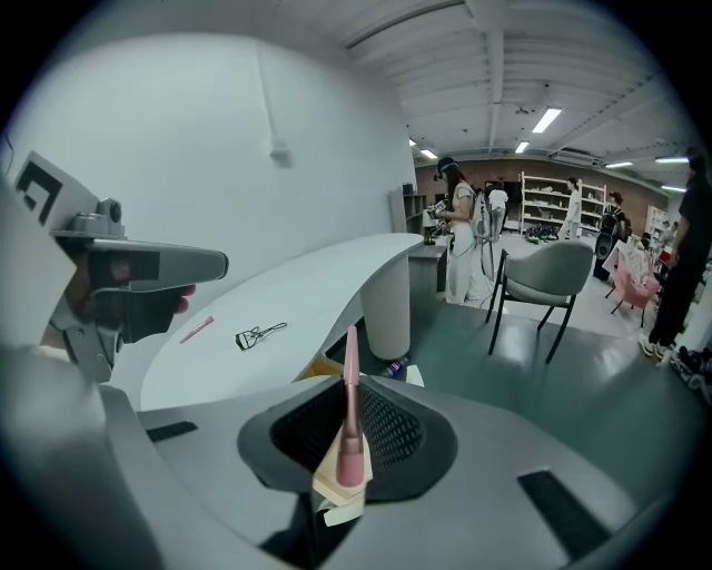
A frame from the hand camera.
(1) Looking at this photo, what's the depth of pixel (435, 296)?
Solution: Its depth is about 161.0cm.
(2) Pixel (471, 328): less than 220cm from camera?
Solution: yes
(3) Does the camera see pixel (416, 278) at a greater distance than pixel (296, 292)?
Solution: yes
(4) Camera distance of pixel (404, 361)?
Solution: 102.1cm from the camera.
